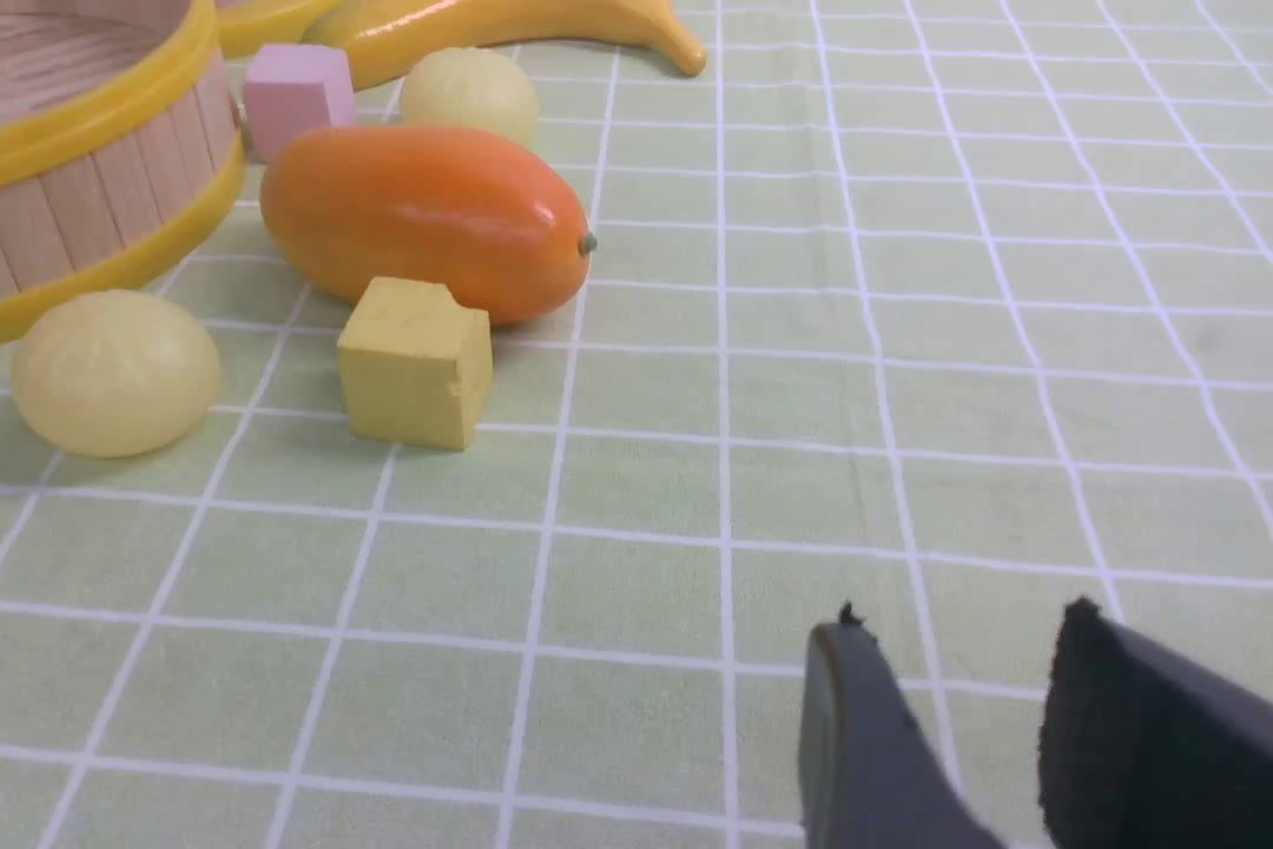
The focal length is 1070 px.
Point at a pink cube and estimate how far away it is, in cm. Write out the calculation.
Location: (296, 90)
Edge pixels: (244, 108), (350, 85)
Size in pixels = √((350 - 244)² + (108 - 85)²) = 108 px
Physical size ≈ 4.2 cm
Depth = focal length × physical size / size in pixels = 1070 × 4.2 / 108 = 41.6 cm
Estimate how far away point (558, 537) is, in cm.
28.7
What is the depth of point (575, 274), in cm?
33.3
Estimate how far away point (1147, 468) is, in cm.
29.9
